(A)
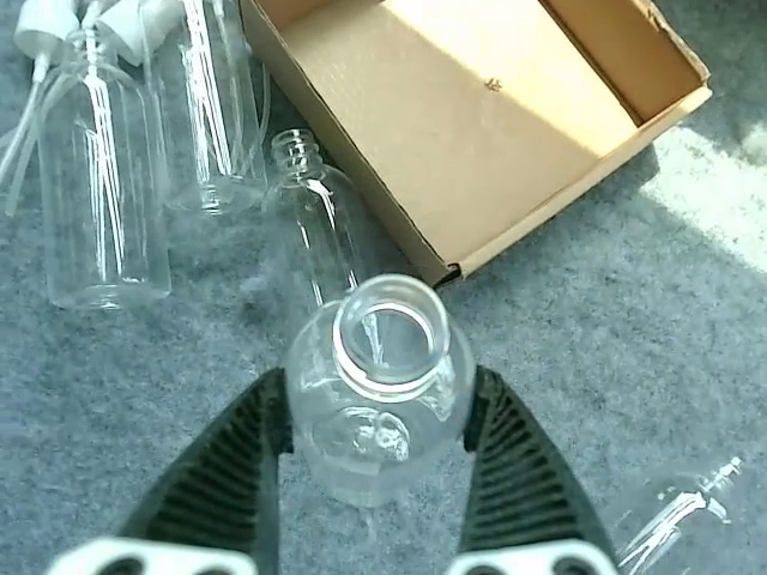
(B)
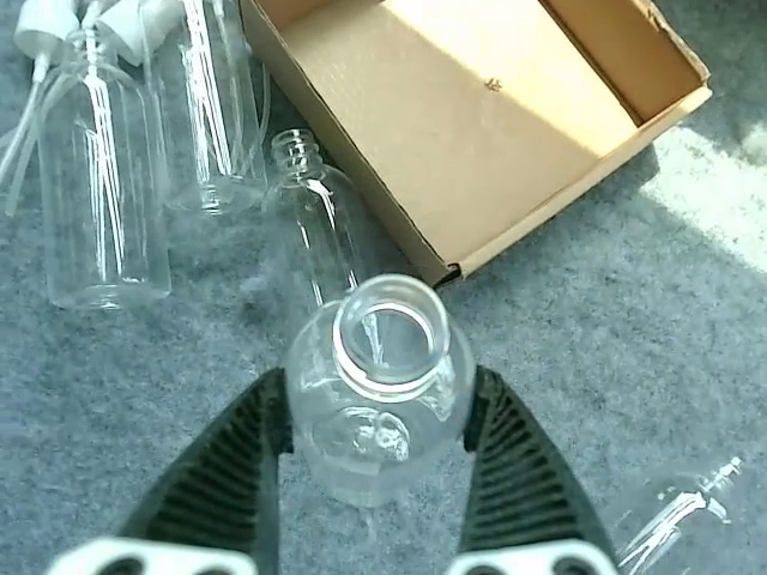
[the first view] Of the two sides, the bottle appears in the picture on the left.
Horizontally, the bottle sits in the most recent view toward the left.
